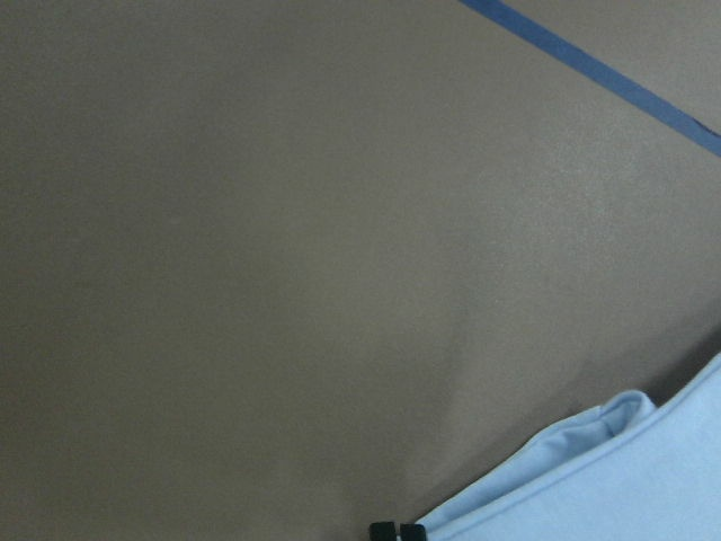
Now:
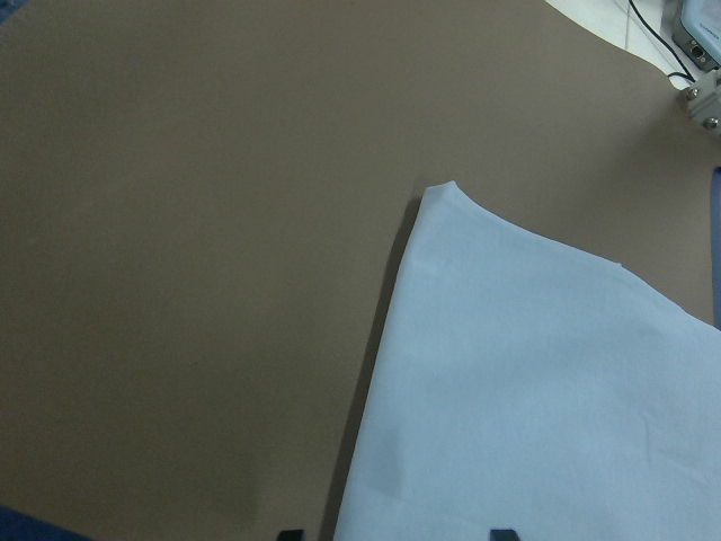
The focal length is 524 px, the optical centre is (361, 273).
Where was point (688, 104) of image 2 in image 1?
out of view
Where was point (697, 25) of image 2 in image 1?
out of view
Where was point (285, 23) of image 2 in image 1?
out of view
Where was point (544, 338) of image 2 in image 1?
out of view
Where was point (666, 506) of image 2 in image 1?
out of view
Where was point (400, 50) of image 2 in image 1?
out of view
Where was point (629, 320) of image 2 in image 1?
out of view
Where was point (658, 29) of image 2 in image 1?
out of view
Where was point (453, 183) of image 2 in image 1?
out of view
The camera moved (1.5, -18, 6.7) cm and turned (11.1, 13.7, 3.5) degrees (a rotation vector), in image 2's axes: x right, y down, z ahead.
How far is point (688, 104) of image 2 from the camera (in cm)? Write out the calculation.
Same point in image 1: out of view, so can't triangulate
Depth by eye ≈ 38.3 cm
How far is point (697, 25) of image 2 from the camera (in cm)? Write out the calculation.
Same point in image 1: out of view, so can't triangulate
Depth by eye ≈ 64.2 cm
